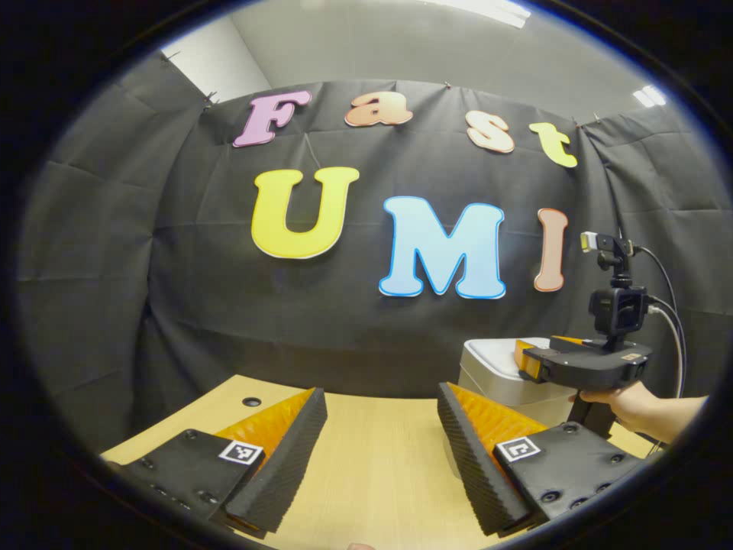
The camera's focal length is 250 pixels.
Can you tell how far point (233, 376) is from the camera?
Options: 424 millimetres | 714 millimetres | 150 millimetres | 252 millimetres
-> 714 millimetres
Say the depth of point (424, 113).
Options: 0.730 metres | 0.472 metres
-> 0.730 metres
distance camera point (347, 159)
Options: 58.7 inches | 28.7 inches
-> 28.7 inches
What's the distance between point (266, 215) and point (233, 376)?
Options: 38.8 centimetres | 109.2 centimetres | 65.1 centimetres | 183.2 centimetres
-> 65.1 centimetres
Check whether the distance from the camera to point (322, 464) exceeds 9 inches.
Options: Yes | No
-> Yes
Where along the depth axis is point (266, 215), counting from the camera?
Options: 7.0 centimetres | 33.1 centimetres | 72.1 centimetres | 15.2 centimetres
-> 72.1 centimetres
